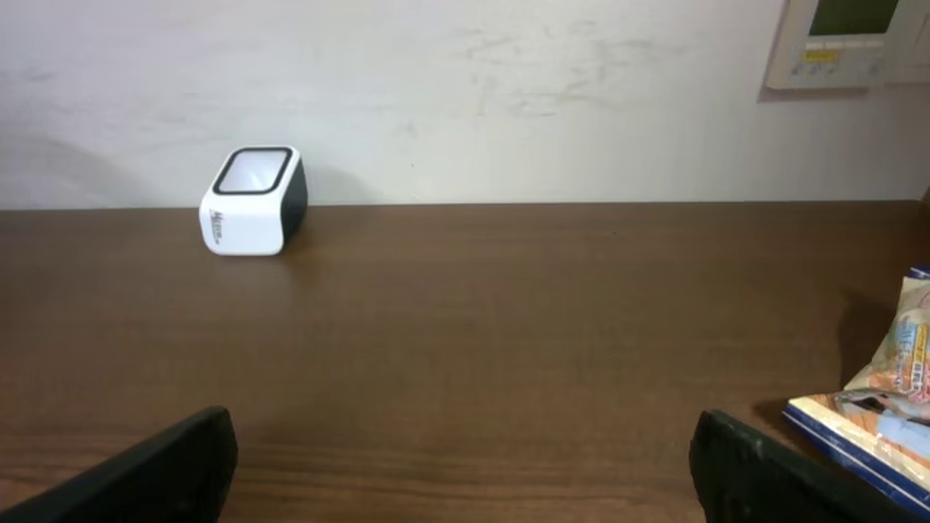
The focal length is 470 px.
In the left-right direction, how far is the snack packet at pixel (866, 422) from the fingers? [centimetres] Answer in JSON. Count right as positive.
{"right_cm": 22.8}
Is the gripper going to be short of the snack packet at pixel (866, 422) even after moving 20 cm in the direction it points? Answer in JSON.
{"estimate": false}
